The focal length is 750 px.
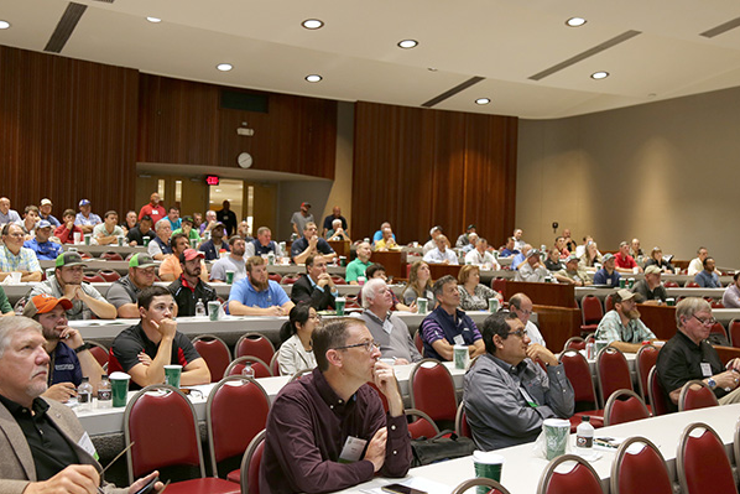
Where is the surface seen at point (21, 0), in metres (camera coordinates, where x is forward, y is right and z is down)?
(11.40, -5.23, -3.70)

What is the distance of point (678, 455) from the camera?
3044 mm

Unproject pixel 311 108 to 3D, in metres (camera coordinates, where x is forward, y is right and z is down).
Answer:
(18.28, -1.42, -3.34)

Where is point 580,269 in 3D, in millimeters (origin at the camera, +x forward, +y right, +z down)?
(14556, 4071, 432)

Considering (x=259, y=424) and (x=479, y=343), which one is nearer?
(x=259, y=424)

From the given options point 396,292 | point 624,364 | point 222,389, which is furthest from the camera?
point 396,292

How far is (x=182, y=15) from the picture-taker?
10493mm

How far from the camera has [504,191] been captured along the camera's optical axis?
65.0 feet

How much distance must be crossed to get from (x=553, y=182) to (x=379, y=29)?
33.3 ft

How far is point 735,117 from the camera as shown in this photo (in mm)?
16395

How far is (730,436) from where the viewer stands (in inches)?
142

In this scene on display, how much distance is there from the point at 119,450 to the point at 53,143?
12.5 m

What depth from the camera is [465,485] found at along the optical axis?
7.43ft

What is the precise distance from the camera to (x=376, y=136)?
59.4ft

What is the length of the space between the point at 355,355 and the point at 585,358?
324cm

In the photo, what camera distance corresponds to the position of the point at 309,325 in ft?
16.3

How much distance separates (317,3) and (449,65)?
12.1 feet

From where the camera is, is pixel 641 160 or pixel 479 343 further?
pixel 641 160

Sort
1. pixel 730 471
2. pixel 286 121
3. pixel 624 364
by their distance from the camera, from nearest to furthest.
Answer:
pixel 730 471, pixel 624 364, pixel 286 121

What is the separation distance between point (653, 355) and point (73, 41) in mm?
11585

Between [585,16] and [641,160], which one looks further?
[641,160]

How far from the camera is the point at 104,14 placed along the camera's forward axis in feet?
39.5

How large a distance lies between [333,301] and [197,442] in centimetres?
371
